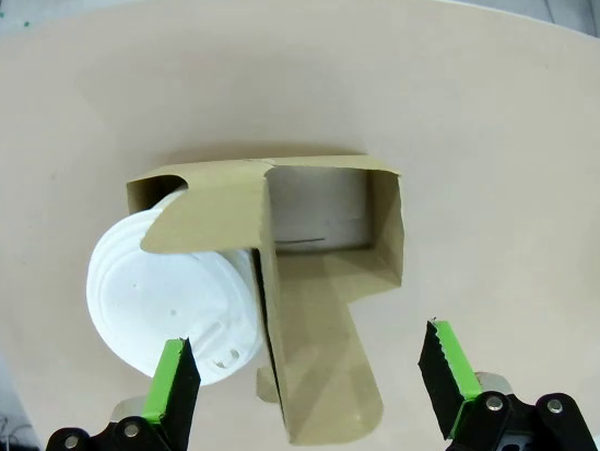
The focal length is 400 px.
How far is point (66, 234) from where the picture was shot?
0.33 meters

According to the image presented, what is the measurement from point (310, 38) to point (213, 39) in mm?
79

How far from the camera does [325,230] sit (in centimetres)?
34.6

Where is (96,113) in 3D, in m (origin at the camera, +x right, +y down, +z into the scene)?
(-0.174, -0.098, 0.302)

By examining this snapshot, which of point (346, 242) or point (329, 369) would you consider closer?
point (329, 369)

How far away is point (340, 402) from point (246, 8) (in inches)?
11.53

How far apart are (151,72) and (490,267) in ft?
1.20

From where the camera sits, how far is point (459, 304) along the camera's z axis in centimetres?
37.8

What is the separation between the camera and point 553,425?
0.07 meters

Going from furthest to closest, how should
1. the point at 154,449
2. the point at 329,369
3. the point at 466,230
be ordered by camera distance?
the point at 466,230 > the point at 329,369 > the point at 154,449

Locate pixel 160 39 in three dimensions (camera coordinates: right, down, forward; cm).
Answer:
(-11.4, -15.5, 29.1)

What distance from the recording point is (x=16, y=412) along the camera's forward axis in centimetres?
136.7

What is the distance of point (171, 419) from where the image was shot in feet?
0.33

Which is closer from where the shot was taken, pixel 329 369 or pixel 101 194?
pixel 329 369

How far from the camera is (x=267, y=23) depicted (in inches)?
11.66

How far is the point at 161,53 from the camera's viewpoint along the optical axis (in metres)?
0.29

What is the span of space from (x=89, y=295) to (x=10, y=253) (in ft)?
0.80
